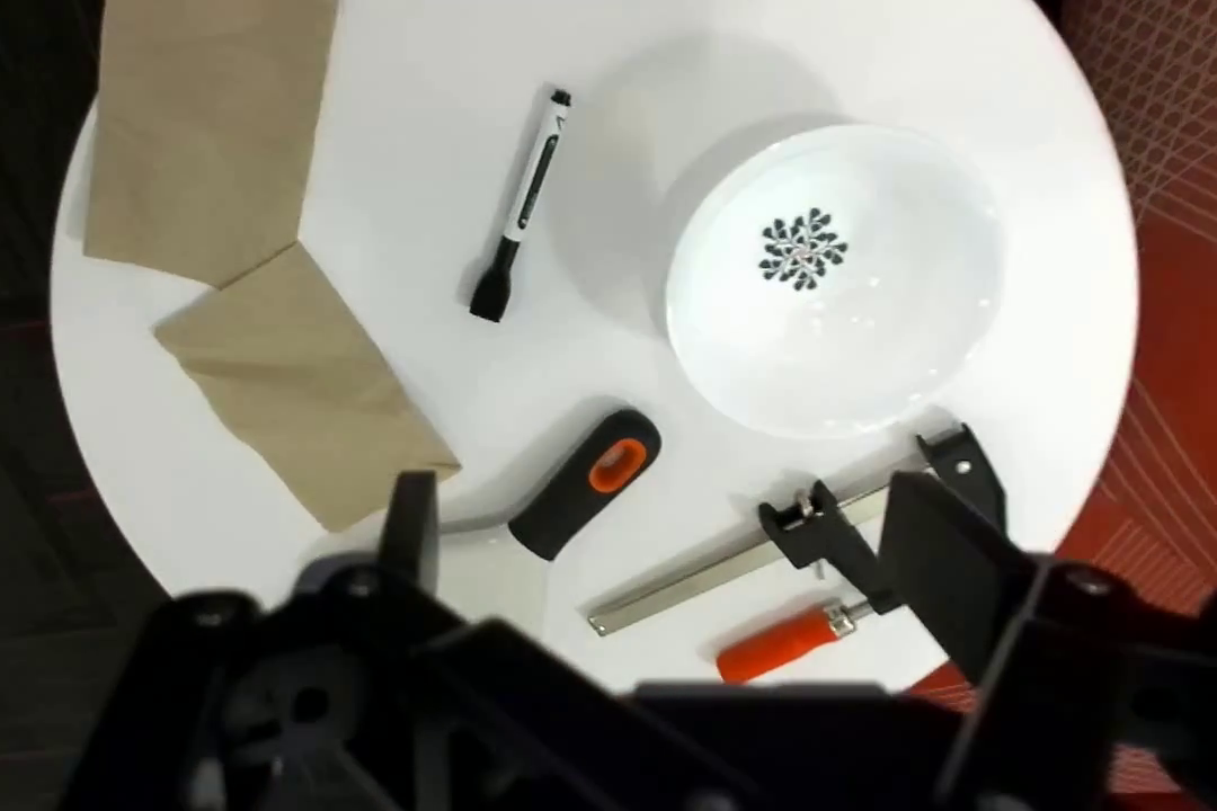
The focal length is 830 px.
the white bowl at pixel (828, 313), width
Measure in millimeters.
143 millimeters
